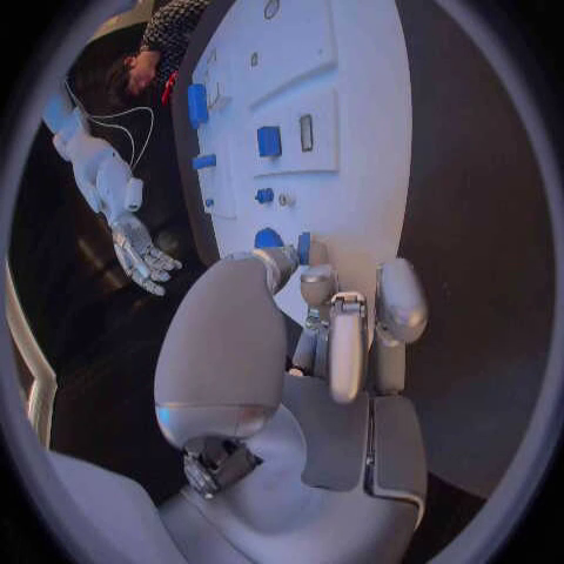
Question: Let me know the depth of the spot at x=338, y=113. Use inches.
Answer: 3.4

Question: How far away from the viewer does the gear near x=267, y=239 sit? Use inches.
Answer: 7.6

Question: What is the depth value of the spot at x=230, y=149? Use inches.
Answer: 7.6

Question: Can you tell how far the spot at x=342, y=213 is from the camera? Use inches.
Answer: 4.8

Question: How far away does the spot at x=335, y=155 sit from the point where this was shot? Use inches.
Answer: 4.0

Question: How far into the scene is the spot at x=348, y=254, counting from the camera? Use inches.
Answer: 5.2

